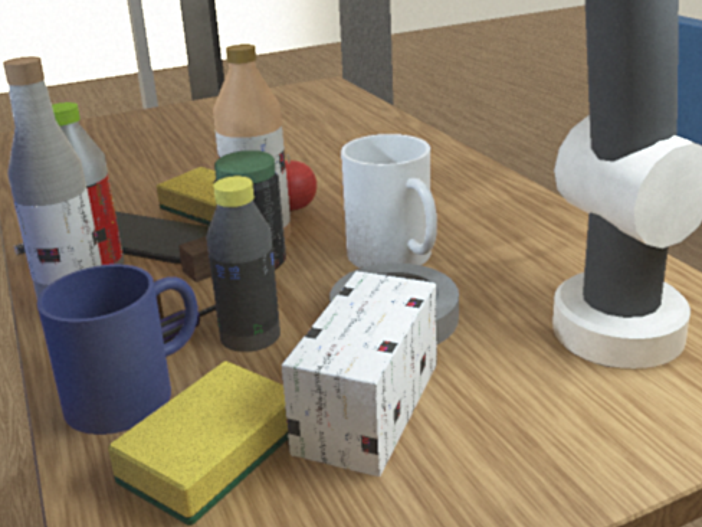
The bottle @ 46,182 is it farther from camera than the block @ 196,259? nope
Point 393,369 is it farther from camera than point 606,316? nope
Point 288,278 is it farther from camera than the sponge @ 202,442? yep
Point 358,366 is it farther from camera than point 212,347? nope
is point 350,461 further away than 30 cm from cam yep
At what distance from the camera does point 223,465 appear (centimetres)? 52.2 cm
